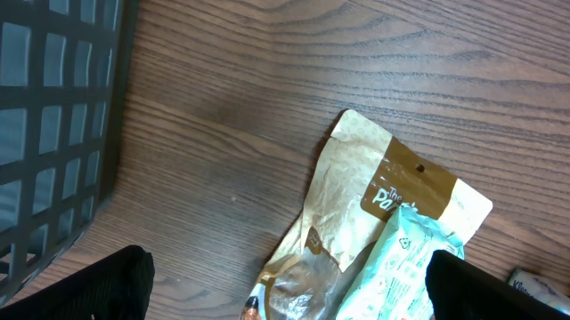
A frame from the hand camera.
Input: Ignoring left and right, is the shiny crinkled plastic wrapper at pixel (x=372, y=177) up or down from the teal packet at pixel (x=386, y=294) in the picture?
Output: Up.
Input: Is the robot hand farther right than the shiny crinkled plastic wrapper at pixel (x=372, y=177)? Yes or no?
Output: No.
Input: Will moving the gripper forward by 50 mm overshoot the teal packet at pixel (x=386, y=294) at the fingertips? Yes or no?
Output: No.
